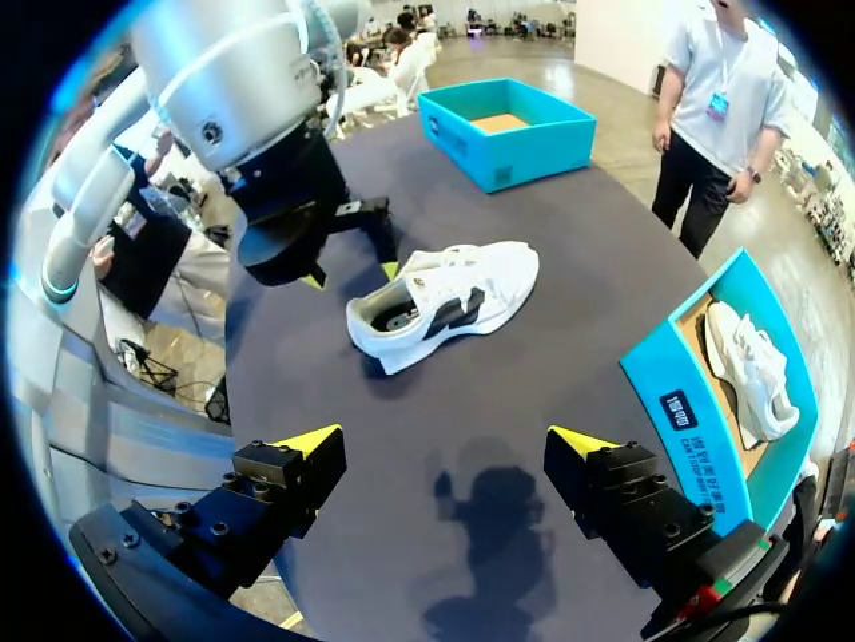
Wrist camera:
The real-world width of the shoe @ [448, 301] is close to 12.8 centimetres.
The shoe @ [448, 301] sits 33.8 centimetres from the camera.
